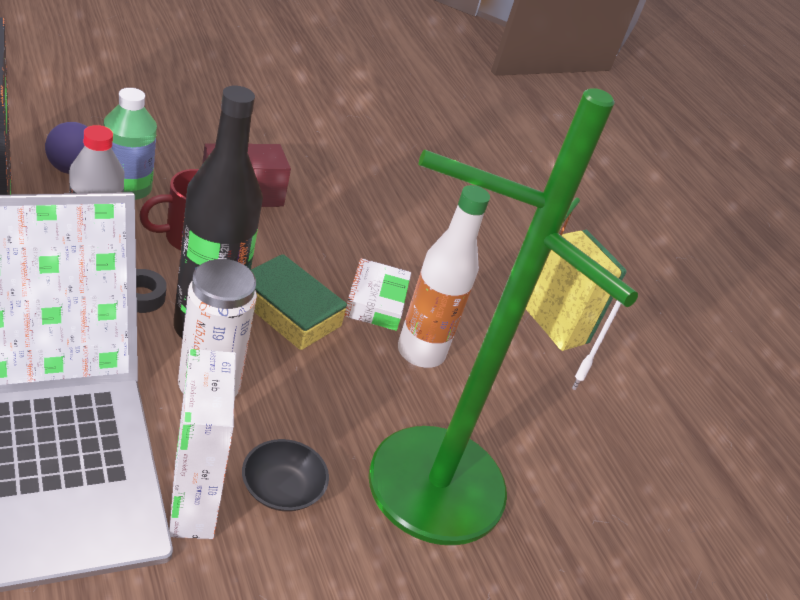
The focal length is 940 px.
| sensor-to-bowl at (x=285, y=475) distance | 93.8 cm |
| camera-nearest of the jar at (x=219, y=313) and the spot at (x=761, y=23) | the jar at (x=219, y=313) |
| the box at (x=378, y=294) depth estimate | 114.0 cm |
| the sponge at (x=572, y=294) z distance from camera | 87.7 cm |
| est. distance the jar at (x=219, y=313) to the bowl at (x=285, y=475) | 17.7 cm |
